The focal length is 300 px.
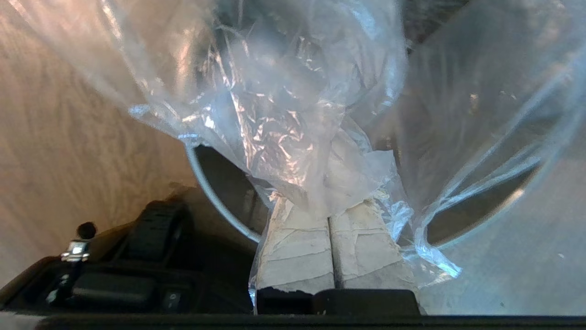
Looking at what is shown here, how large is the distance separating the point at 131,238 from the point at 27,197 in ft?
0.85

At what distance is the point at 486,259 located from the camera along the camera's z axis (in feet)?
2.08

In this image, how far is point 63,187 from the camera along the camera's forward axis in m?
0.53

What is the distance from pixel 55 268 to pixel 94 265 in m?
0.05

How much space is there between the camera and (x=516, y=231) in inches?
22.93

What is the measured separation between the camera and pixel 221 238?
0.58 metres

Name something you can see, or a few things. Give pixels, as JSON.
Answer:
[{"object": "trash bag", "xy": [293, 137]}]

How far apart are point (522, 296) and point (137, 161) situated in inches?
35.11

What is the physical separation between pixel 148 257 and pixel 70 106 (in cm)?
26.0

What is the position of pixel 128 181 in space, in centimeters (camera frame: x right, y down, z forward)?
(-29.3, 2.4, 51.8)

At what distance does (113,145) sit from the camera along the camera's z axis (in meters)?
0.48

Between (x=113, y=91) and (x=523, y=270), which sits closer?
(x=113, y=91)

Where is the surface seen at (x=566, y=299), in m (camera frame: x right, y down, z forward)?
(0.647, 0.312, 0.701)

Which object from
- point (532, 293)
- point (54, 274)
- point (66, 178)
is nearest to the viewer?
point (54, 274)

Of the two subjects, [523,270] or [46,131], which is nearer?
[46,131]

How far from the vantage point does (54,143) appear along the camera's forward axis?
1.584 ft

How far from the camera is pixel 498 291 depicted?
0.69 metres

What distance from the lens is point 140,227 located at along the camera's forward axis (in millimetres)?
470
